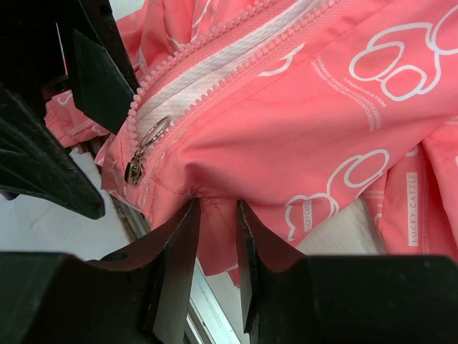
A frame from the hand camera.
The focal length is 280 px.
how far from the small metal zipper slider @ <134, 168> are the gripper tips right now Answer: Distance is 4.7 cm.
